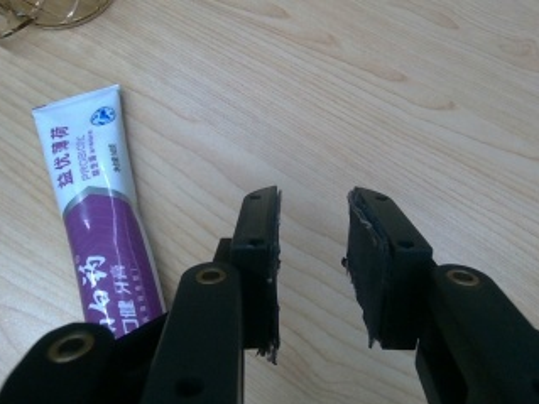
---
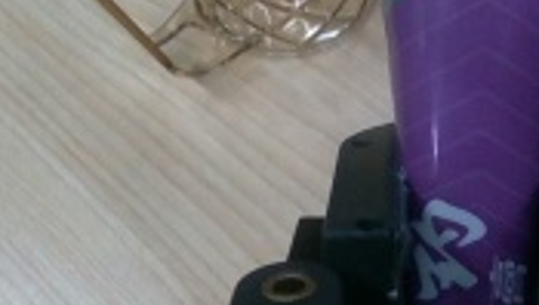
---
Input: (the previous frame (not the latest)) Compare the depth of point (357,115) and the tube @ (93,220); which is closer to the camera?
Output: Looks like the tube @ (93,220).
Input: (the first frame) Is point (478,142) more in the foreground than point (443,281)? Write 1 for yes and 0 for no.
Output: 0
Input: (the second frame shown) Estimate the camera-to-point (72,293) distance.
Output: Depth: 22.3 cm.
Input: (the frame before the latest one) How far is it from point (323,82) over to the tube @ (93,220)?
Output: Roughly 14.5 cm in a straight line.
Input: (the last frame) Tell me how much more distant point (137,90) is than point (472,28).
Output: The gap is 18.1 cm.
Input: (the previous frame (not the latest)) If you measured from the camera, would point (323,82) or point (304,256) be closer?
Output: Pretty sure it's point (304,256).
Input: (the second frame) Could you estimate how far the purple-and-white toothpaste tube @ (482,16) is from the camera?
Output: Maybe 6.8 cm.
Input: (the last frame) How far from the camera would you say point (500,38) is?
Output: I'd estimate 6.9 cm.
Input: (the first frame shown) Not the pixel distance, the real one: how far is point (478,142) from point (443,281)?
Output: Around 17.1 cm, point to point.
